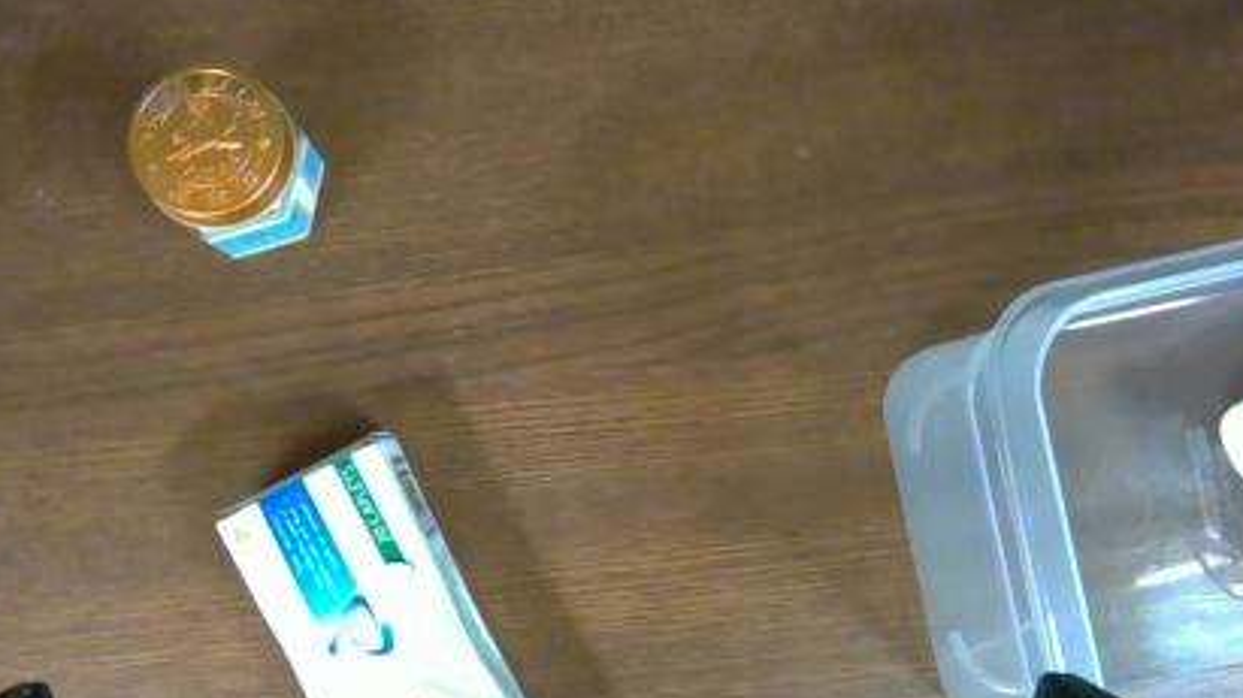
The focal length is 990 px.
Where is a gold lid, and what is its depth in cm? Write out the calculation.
Pixel: (210, 137)
Opposite edges: (131, 146), (291, 146)
Span in pixels = 291 - 131 = 160 px
True span ≈ 3.9 cm
Distance from the camera = focal length * true span / span in pixels = 990 * 3.9 / 160 = 24.1 cm
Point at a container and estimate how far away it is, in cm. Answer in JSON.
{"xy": [1132, 620], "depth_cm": 29.4}
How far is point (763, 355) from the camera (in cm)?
29.4
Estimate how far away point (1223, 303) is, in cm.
29.9
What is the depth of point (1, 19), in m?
0.293
